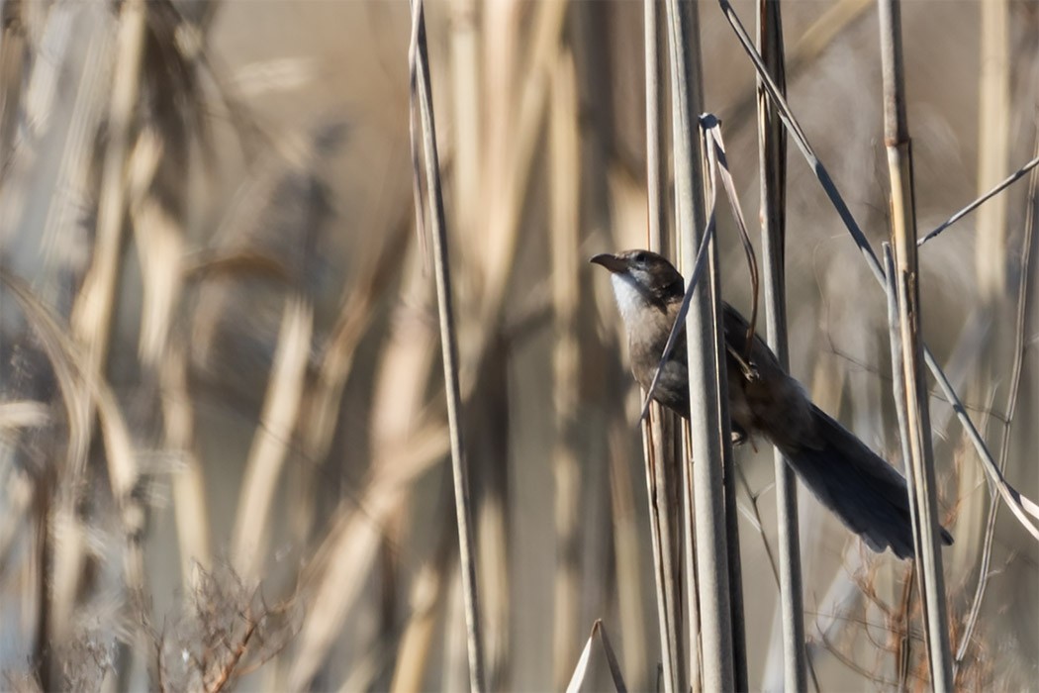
From the viewpoint of this photo, the bird seen at column 763, row 403 is 840mm away.
The longest visible dimension of the bird seen at column 763, row 403 is 220mm.
